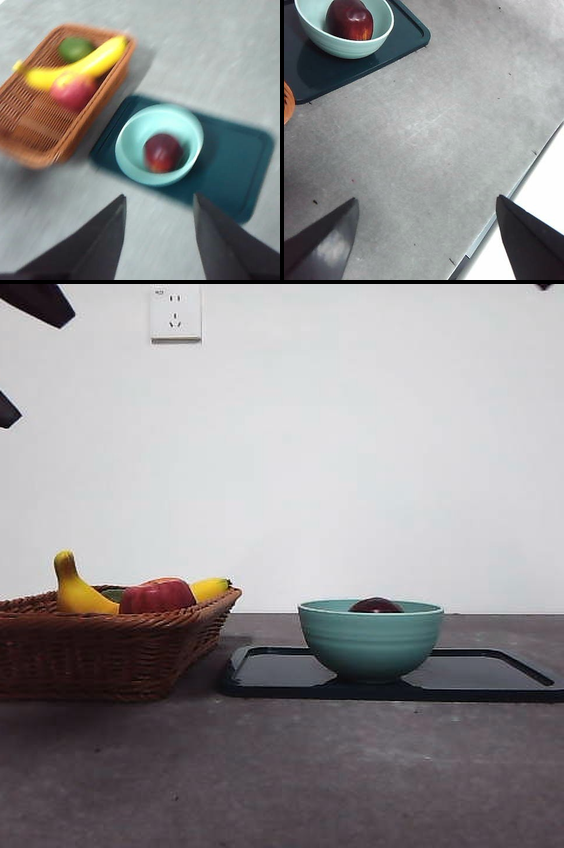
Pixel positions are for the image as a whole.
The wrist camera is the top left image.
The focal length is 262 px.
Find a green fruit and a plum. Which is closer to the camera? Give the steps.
Green fruit: pixel (75, 48), depth ≈ 50.8 cm
Plum: pixel (163, 152), depth ≈ 36.3 cm
Depths: 36.3 < 50.8
Closer to the camera: plum
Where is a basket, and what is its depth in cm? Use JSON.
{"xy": [20, 131], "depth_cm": 48.4}
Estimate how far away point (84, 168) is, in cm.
43.7
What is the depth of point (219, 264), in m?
0.085
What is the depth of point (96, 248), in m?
0.080
